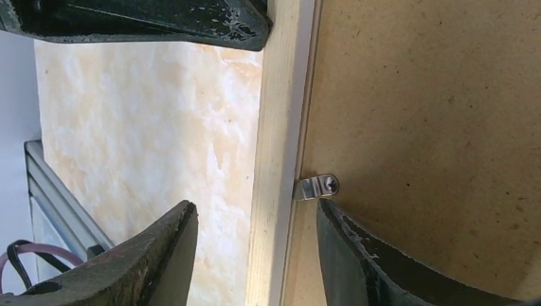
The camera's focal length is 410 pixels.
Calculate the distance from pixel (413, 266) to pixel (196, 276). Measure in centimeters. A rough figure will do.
19 cm
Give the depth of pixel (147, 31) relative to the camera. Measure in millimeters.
139 mm
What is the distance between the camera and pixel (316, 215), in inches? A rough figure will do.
6 in
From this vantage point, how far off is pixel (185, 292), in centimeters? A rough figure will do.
13 cm
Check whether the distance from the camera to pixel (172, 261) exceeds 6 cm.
yes
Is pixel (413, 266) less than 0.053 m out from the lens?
no
